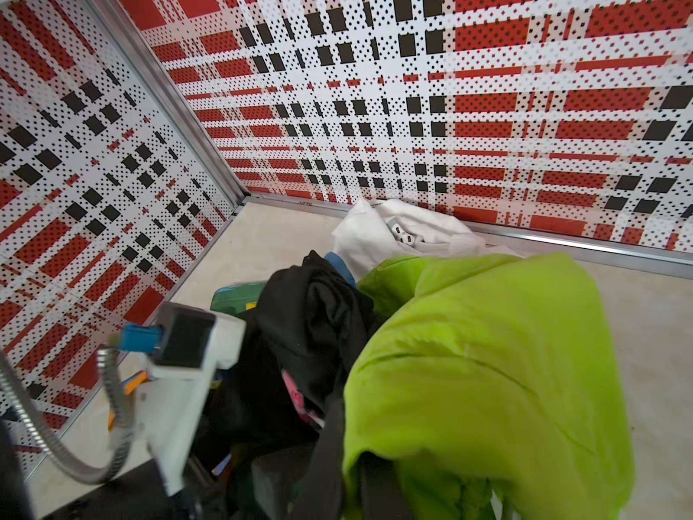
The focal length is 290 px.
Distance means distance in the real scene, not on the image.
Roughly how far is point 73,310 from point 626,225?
83.8 centimetres

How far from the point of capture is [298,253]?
51.8 centimetres

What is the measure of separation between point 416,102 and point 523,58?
0.406 feet

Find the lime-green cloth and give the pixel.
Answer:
(496,360)

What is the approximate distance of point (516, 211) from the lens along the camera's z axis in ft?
1.442

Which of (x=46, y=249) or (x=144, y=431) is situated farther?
(x=46, y=249)

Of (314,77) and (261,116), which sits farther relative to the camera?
(261,116)

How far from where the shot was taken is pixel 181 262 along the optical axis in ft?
2.084

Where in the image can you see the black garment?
(316, 324)

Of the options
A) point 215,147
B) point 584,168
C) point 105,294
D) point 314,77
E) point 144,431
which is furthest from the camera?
point 215,147

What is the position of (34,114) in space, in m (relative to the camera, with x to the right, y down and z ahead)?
(-0.428, -0.187, 0.409)

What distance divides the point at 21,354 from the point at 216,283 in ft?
0.905

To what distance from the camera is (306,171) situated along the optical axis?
57.0 centimetres

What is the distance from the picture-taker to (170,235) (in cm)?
60.2

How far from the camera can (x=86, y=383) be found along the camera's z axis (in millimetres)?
529

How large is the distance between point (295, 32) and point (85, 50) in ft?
1.093

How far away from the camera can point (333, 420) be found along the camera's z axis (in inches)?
3.32

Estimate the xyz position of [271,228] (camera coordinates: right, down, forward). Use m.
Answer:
(-0.146, -0.059, 0.577)

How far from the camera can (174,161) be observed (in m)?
0.581
